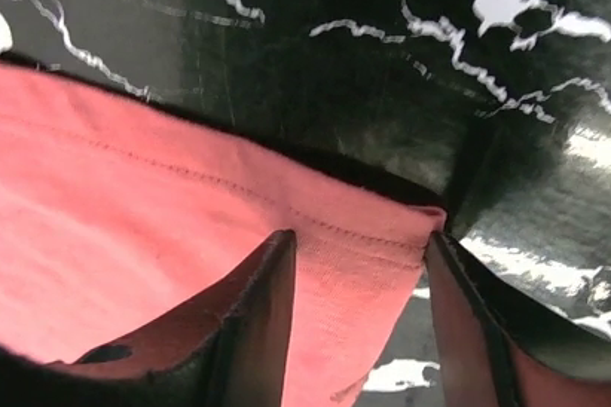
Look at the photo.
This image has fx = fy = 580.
1. How far is the red cloth at (58, 213) displaced sideways from the gripper fingers? Roughly is fine.
left: 0.09 m
2. tcp to the red cloth at (58, 213) along the approach axis, how far
Roughly is fine.
about 0.02 m
